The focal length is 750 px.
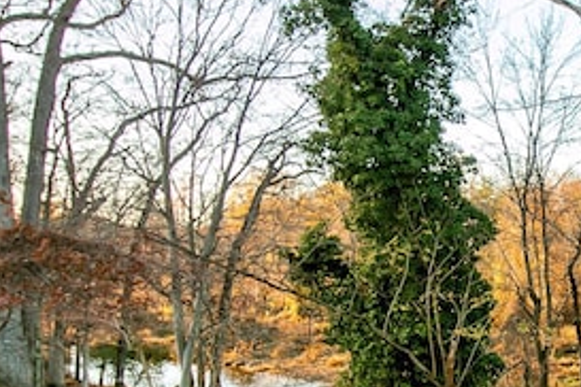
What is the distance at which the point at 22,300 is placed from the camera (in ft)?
33.4

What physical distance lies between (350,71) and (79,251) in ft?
17.6

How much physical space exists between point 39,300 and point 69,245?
1149mm

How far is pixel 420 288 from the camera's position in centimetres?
1226

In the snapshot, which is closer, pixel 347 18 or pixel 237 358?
pixel 347 18

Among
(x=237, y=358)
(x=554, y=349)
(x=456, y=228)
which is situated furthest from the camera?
(x=237, y=358)

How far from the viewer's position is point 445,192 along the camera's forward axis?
1285cm

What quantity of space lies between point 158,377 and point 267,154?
2350 centimetres

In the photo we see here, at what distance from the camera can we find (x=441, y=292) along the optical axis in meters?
11.6

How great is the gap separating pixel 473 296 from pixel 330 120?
3953 millimetres

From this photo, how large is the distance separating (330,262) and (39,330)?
11594 mm

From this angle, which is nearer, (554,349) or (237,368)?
(554,349)

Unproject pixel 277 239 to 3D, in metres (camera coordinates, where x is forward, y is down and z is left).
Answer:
(17.28, 1.08, 0.27)

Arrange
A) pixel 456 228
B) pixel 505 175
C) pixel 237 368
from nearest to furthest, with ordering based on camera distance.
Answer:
1. pixel 456 228
2. pixel 505 175
3. pixel 237 368

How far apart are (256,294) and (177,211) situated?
2872mm

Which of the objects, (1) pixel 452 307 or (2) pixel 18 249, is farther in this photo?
(1) pixel 452 307

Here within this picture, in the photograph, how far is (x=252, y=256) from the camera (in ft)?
52.7

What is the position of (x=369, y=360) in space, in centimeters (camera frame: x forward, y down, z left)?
(1273, 292, -138)

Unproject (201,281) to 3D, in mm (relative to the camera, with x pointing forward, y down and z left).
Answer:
(14540, 1732, 1704)

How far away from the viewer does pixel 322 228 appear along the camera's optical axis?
46.8ft

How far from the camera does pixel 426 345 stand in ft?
40.2

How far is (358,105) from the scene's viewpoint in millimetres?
12702

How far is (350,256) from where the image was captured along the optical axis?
1401 centimetres
